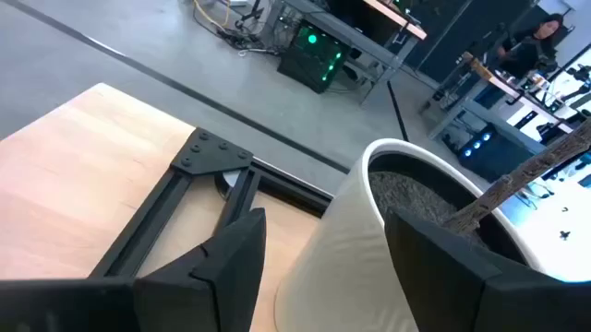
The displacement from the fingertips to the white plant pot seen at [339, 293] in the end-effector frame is 1.1 cm to the right, 5.5 cm down and 2.3 cm forward.
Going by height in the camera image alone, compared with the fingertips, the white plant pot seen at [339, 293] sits lower.
